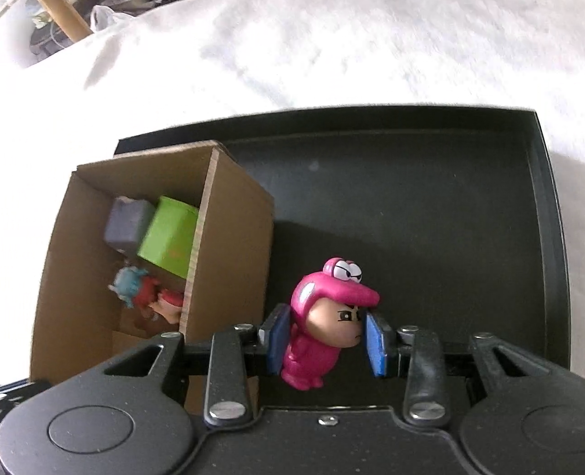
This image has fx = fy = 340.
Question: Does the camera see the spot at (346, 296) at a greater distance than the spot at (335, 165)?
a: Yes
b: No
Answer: b: No

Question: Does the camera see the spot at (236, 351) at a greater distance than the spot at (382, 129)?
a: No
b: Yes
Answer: a: No

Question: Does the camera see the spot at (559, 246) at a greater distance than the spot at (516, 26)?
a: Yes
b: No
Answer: b: No

